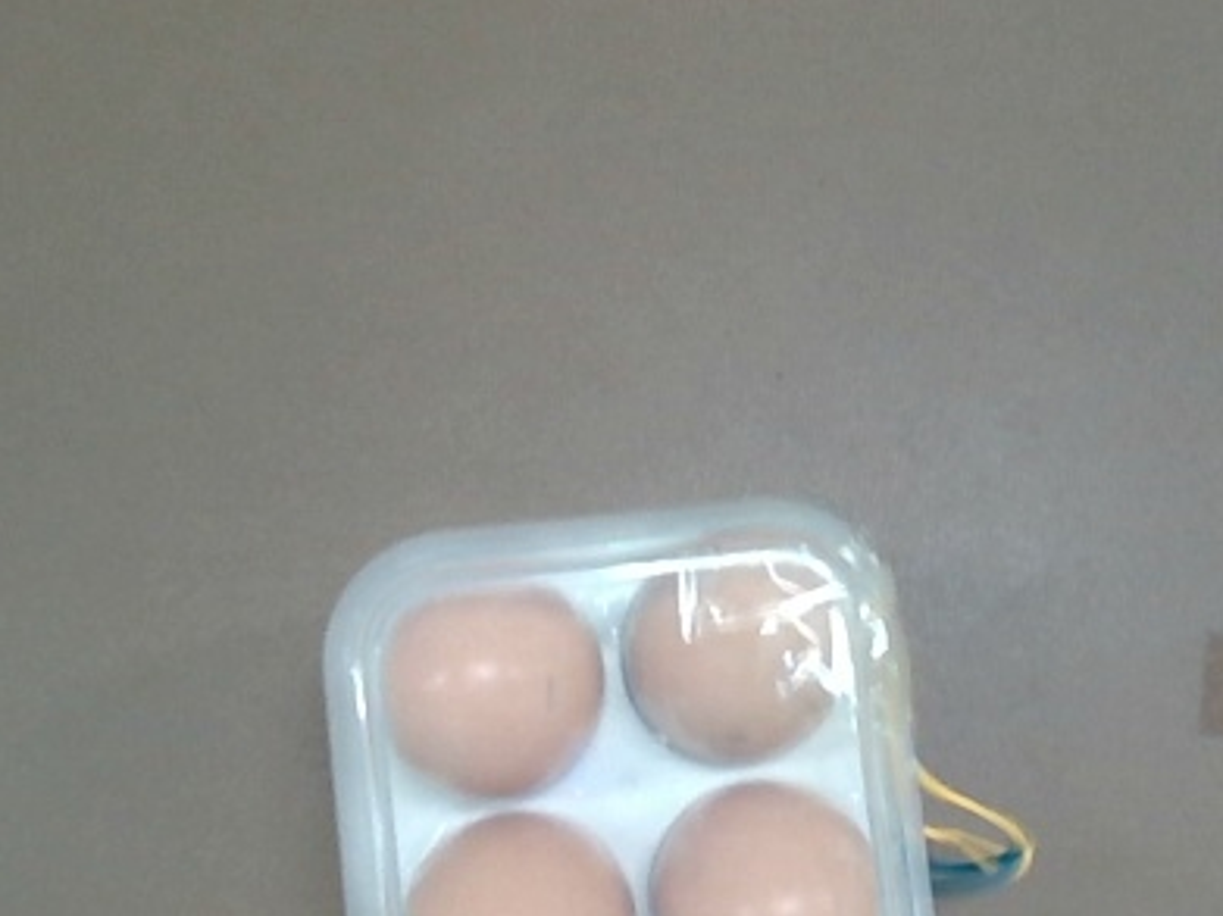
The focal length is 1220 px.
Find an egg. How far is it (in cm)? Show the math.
Pixel: (764, 889)
Endpoints: (652, 897), (874, 897)
Size in the image = 874 - 652 = 222 px
True size: about 3.9 cm
Distance = focal length * true size / size in the image = 1220 * 3.9 / 222 = 21.4 cm
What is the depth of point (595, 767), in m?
0.23
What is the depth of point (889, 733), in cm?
22.8
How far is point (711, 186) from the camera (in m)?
0.28
